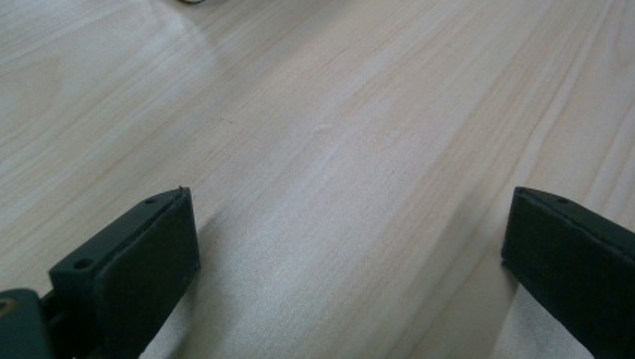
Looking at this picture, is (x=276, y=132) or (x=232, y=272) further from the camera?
(x=276, y=132)

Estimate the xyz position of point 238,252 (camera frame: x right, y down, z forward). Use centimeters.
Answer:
(-2.5, 2.3, 10.5)

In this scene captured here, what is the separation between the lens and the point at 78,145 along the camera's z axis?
12.3cm

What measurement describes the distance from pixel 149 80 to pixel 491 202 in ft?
0.472

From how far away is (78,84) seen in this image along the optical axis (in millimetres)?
136

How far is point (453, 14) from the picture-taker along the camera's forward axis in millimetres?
156

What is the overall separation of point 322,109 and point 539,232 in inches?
3.33

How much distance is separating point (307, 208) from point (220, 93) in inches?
2.47

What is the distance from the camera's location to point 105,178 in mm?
117

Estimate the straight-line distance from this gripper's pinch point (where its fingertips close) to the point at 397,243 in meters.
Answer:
0.022

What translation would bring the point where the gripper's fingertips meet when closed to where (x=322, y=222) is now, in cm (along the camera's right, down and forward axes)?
(-0.8, 0.7, -0.4)

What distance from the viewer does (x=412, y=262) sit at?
4.08 inches

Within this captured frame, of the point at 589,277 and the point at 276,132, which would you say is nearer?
the point at 589,277

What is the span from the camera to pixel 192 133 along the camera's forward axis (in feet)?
0.412

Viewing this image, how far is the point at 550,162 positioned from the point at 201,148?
13.1 centimetres

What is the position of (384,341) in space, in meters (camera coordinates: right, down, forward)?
(0.019, 0.047, 0.094)

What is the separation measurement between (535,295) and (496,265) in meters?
0.024

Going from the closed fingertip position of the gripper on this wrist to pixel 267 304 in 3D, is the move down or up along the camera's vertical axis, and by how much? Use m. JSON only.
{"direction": "down", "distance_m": 0.030}

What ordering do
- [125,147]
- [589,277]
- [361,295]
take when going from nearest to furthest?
[589,277], [361,295], [125,147]

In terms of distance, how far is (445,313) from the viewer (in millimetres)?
97

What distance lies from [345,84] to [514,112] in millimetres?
69

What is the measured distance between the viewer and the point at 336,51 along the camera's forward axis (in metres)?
0.145

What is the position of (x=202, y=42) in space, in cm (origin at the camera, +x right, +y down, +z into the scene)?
(-5.2, -6.3, 14.7)

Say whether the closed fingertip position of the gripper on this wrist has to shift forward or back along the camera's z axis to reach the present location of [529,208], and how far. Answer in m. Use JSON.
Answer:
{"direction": "back", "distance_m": 0.035}

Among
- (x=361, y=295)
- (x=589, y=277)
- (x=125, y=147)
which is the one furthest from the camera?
(x=125, y=147)

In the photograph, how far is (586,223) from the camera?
67mm

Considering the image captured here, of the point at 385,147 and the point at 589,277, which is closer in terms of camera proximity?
the point at 589,277
